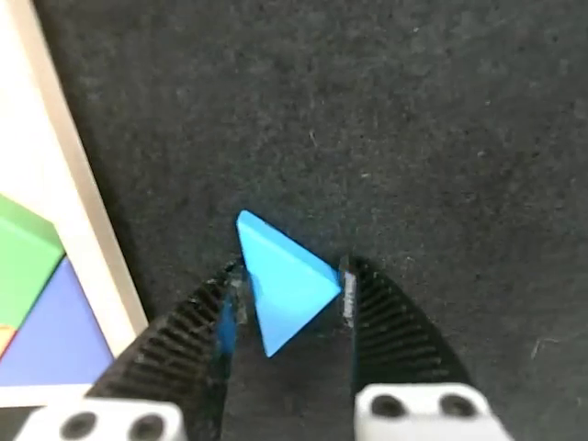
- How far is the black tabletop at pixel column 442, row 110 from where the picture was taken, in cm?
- Depth: 11 cm.
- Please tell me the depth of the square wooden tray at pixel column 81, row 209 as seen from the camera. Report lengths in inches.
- That's 4 in.
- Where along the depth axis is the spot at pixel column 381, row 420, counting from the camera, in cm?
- Maybe 7 cm.
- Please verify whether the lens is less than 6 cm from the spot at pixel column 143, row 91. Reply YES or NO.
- NO
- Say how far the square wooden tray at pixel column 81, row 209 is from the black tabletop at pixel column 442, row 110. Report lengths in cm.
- Estimated: 10 cm.
